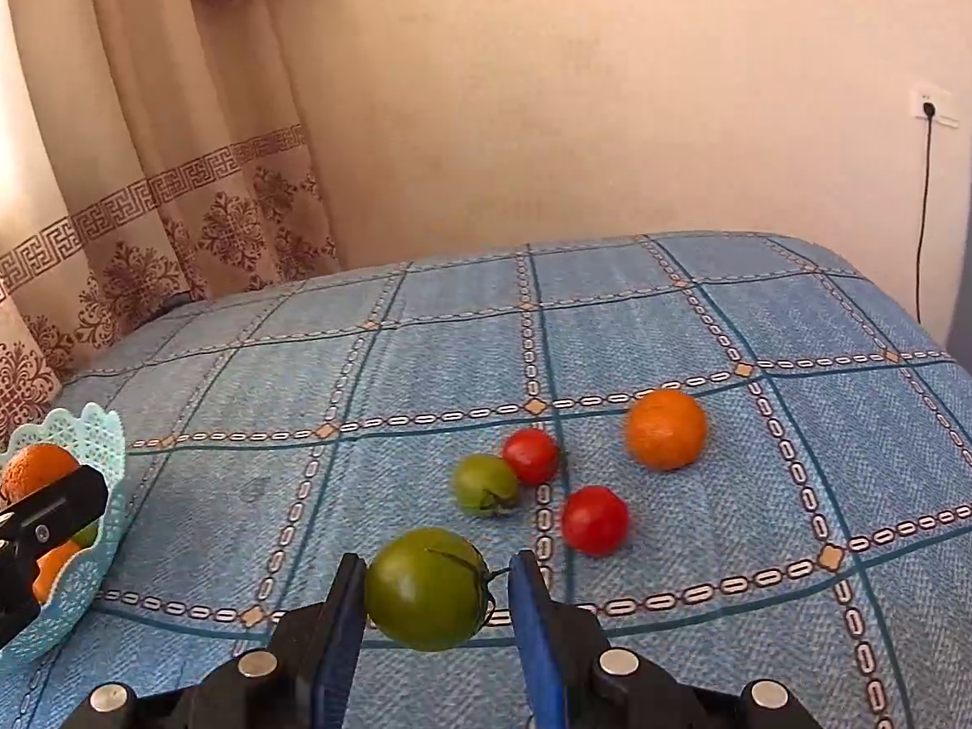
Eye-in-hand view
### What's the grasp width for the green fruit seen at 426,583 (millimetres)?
29

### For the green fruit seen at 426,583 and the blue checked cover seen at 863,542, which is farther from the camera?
blue checked cover

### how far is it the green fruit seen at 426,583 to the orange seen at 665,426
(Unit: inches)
5.9

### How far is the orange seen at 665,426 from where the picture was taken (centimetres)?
21.0

